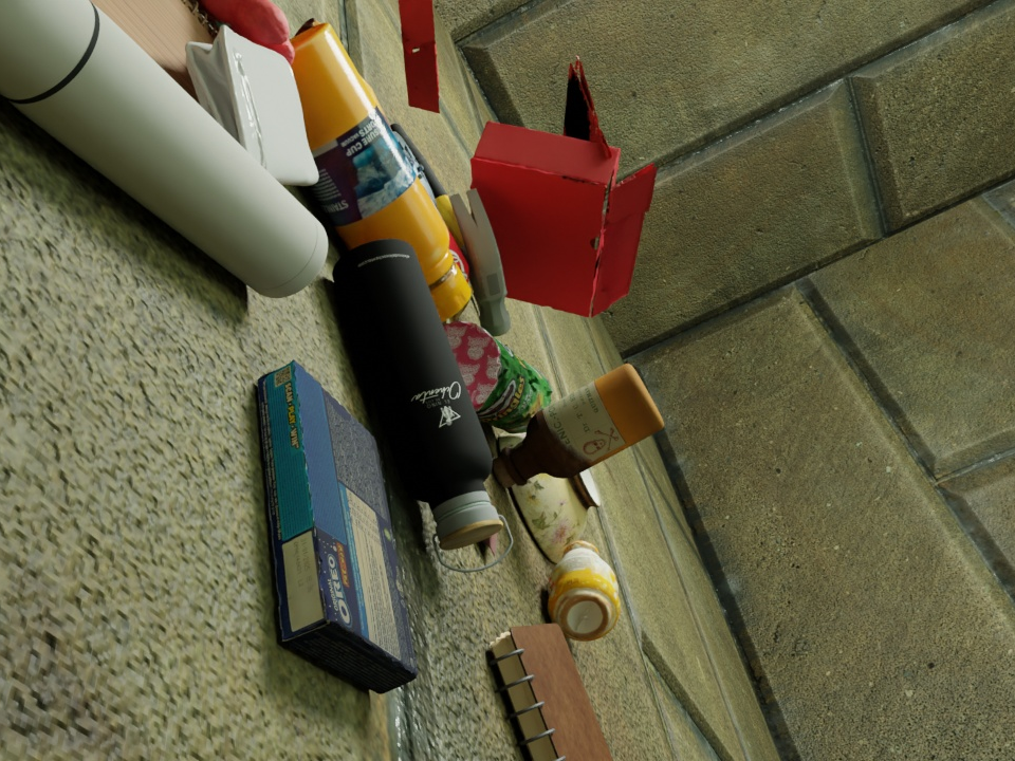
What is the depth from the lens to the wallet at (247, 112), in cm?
56.2
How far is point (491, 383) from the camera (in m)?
0.827
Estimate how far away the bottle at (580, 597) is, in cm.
87.1
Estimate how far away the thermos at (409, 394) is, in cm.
64.7
